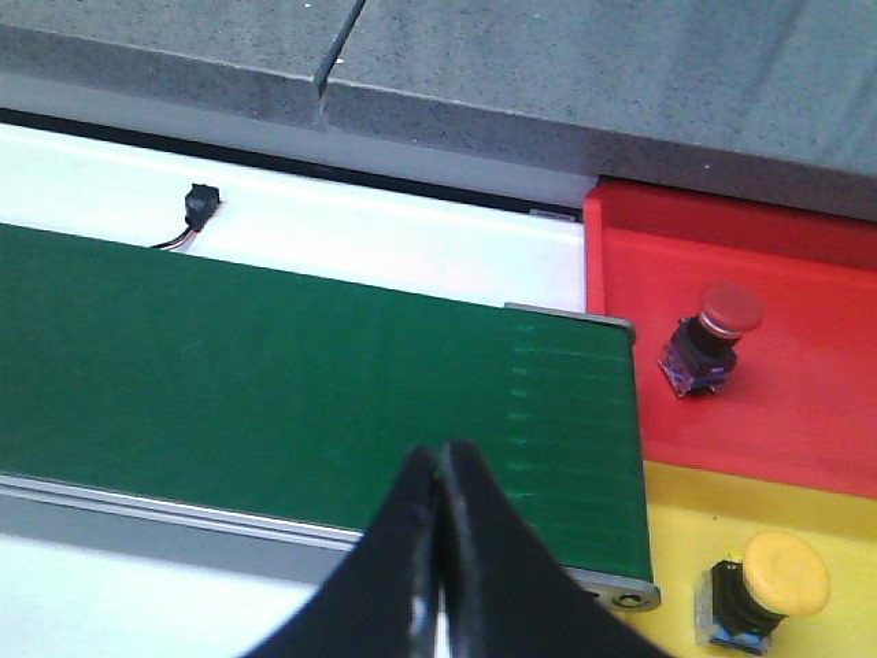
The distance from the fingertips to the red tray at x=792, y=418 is 39 centimeters.
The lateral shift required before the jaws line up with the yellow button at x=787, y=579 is 15 centimeters to the right.
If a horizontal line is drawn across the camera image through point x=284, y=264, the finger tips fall below it.
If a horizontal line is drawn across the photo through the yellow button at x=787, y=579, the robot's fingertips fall above it.
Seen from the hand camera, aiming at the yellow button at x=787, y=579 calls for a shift down.
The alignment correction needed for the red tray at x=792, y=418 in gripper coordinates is 23 centimeters to the right and 14 centimeters down.
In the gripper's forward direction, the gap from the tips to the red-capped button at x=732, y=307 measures 27 centimeters.
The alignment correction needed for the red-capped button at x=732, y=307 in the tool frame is 17 centimeters to the right and 6 centimeters down.
